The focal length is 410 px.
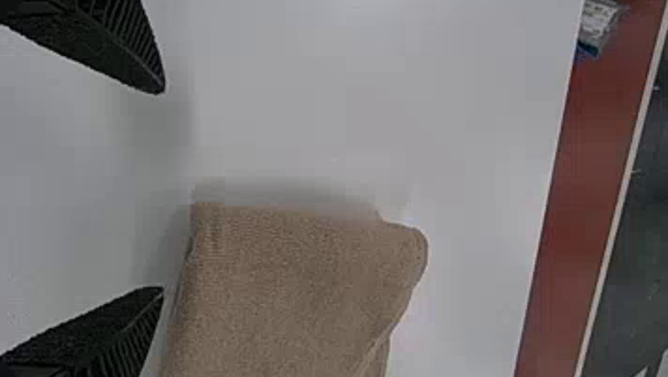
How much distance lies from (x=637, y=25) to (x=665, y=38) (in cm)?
38.7

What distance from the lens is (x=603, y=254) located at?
269.4 cm

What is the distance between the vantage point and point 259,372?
0.935ft

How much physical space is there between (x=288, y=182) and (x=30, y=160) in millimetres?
146

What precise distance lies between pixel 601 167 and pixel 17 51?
2.775m

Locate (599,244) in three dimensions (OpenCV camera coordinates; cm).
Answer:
(170.2, 36.2, 263.2)

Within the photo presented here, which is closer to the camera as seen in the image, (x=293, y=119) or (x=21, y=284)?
(x=21, y=284)

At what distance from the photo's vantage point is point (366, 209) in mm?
328

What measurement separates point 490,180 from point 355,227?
193 mm

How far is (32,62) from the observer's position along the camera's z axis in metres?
0.186

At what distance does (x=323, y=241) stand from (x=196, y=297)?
88mm

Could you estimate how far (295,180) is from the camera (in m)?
0.283

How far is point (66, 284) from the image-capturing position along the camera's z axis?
0.218 metres

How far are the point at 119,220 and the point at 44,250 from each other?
0.039 meters

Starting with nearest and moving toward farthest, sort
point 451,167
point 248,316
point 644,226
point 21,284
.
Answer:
point 21,284, point 248,316, point 451,167, point 644,226

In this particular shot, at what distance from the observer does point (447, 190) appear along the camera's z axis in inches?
14.87

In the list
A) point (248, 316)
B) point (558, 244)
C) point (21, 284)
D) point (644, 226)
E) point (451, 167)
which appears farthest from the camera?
point (644, 226)

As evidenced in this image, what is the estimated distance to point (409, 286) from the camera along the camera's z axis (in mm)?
312

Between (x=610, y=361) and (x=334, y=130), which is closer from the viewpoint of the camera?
(x=334, y=130)

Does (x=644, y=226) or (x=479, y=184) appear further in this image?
(x=644, y=226)

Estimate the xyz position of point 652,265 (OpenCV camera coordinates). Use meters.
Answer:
(2.517, 0.610, 3.254)

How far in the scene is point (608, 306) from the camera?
9.686ft

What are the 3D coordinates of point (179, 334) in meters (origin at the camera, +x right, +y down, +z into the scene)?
(-0.097, 0.091, 0.250)
